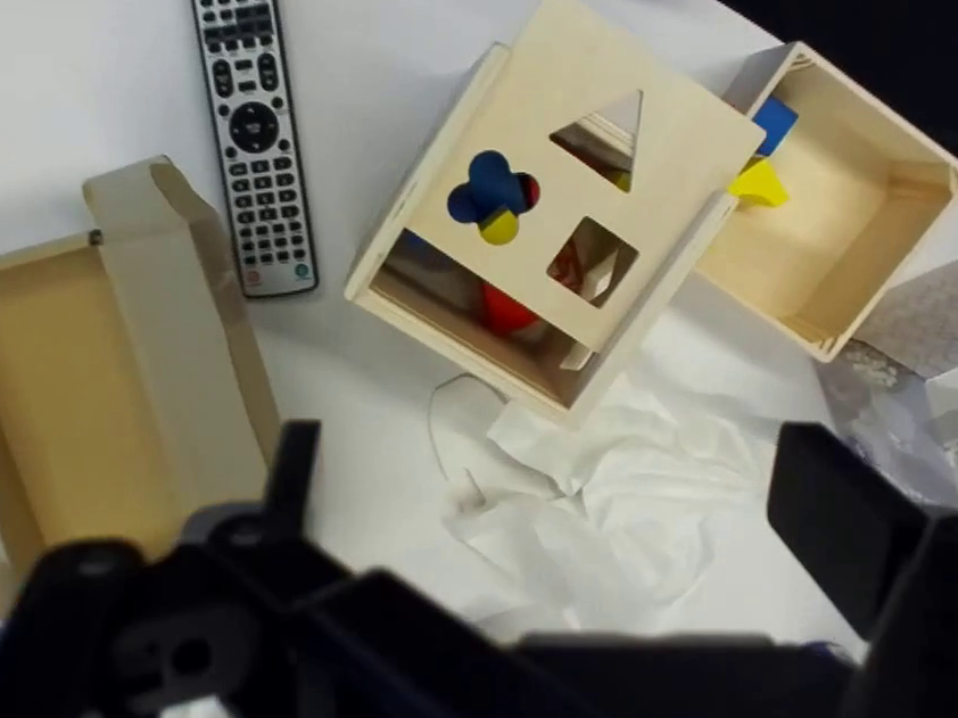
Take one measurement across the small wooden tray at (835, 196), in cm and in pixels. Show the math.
True size ~ 14.1 cm
Opposite edges: (732, 296), (878, 99)
Apparent size = sqrt((878 - 732)**2 + (296 - 99)**2) = 245 px
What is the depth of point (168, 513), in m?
0.574
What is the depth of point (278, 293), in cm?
53.7
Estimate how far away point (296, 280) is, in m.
0.535
